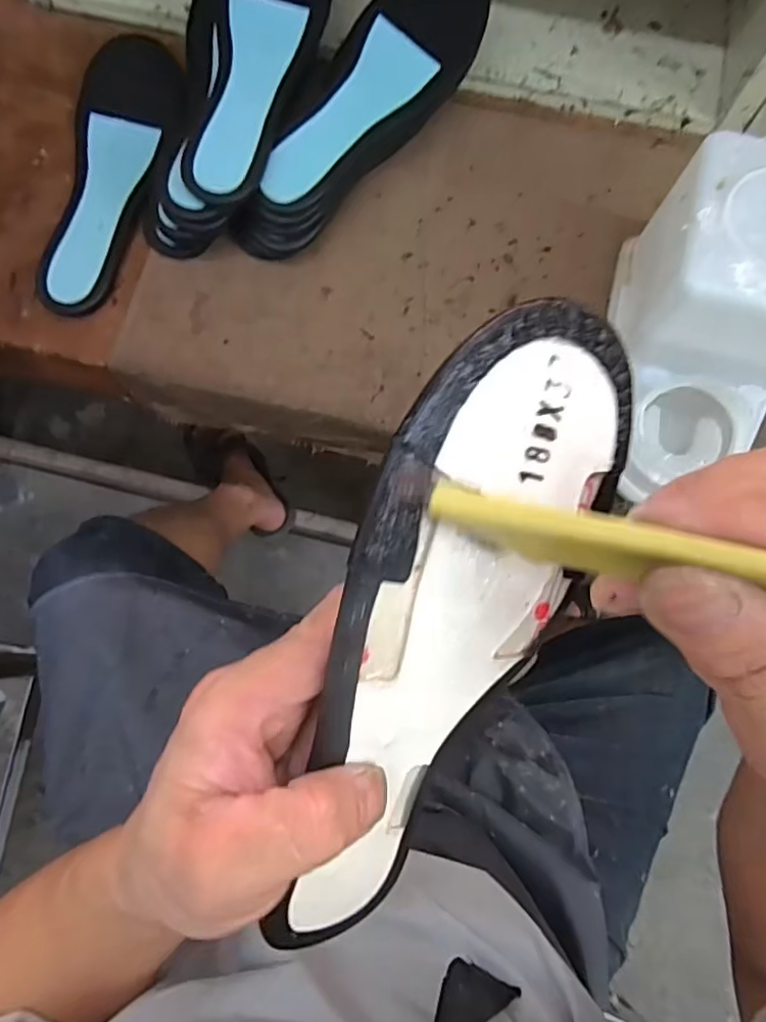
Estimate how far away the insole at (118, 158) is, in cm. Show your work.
Opposite edges: (145, 35), (82, 315)
True size ~ 22.2 cm
Size in pixels = sqrt((145 - 82)**2 + (315 - 35)**2) = 287 px
Focal length ~ 600 px
Depth = focal length * true size / size in pixels = 600 * 22.2 / 287 = 46.4 cm
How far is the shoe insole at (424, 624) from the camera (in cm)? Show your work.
Opposite edges: (575, 302), (294, 950)
True size ~ 21.2 cm
Size in pixels = sqrt((575 - 294)**2 + (950 - 302)**2) = 706 px
Depth = focal length * true size / size in pixels = 600 * 21.2 / 706 = 18.0 cm
